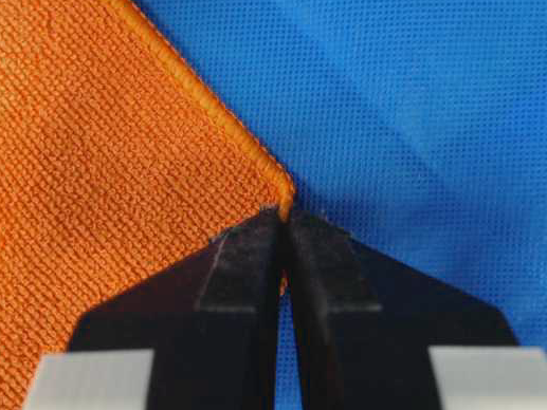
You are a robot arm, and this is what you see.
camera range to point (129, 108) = 16.9cm
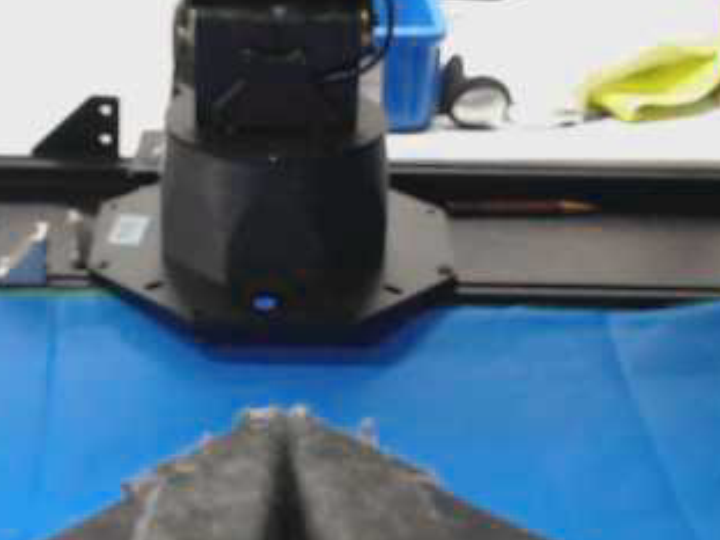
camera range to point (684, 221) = 78.1cm
